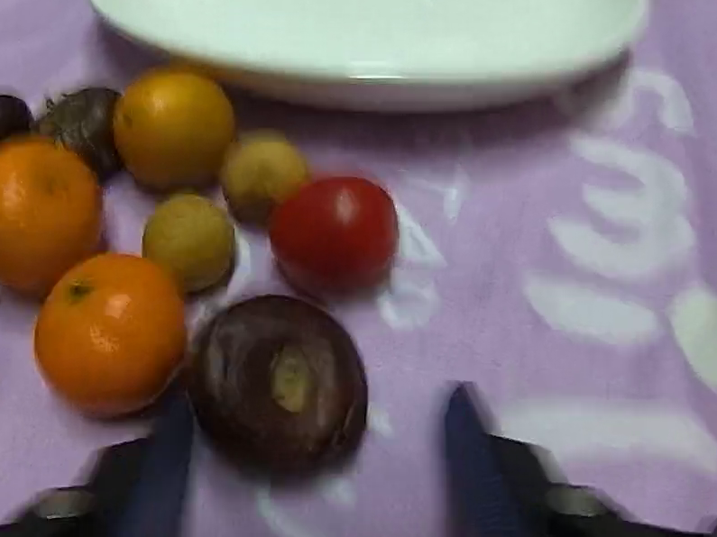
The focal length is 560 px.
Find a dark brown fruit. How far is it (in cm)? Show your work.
Position in the image: (275, 372)
Edges: (246, 301), (310, 472)
Apparent size = √((310 − 246)² + (472 − 301)²) = 183 px
True size ≈ 3.8 cm
Distance = focal length × true size ÷ apparent size = 560 × 3.8 ÷ 183 = 11.6 cm
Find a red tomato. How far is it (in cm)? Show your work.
Position in the image: (335, 233)
Edges: (271, 240), (396, 229)
Apparent size = √((396 − 271)² + (240 − 229)²) = 125 px
True size ≈ 3.1 cm
Distance = focal length × true size ÷ apparent size = 560 × 3.1 ÷ 125 = 13.9 cm
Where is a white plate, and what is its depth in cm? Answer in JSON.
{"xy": [300, 13], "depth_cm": 22.1}
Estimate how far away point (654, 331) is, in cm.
13.2
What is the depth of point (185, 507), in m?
0.11
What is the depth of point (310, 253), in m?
0.13
